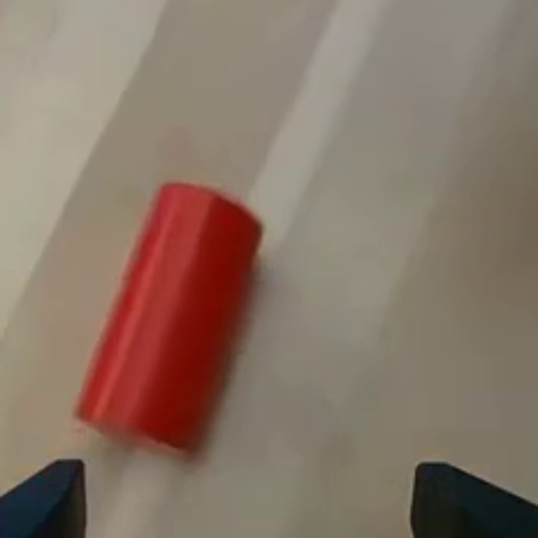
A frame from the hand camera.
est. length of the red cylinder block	60 mm
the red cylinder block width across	30 mm
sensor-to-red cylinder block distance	167 mm
